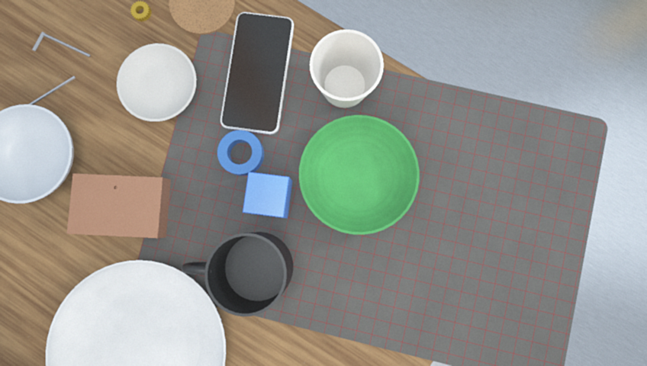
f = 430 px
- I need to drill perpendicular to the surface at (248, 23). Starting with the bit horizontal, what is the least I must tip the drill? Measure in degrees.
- approx. 90°
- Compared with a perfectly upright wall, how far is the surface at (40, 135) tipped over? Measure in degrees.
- approx. 88°
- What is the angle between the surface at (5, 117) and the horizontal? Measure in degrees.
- approx. 66°
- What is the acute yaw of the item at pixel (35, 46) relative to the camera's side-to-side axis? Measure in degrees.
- approx. 25°
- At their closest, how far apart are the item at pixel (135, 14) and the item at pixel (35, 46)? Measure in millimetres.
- approx. 77mm
